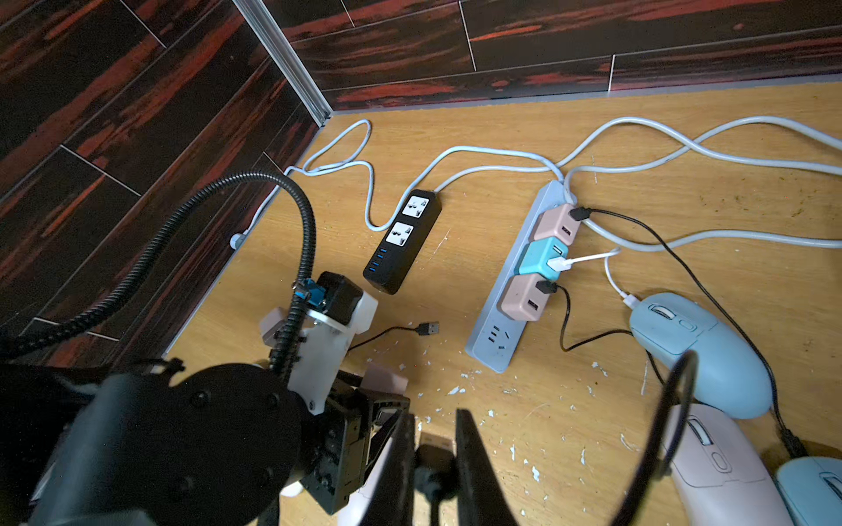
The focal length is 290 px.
[INFO] the black power strip longest dimension: 0.161 m.
[INFO] true width of the black power strip: 0.058 m.
[INFO] the black power strip depth value: 0.430 m.
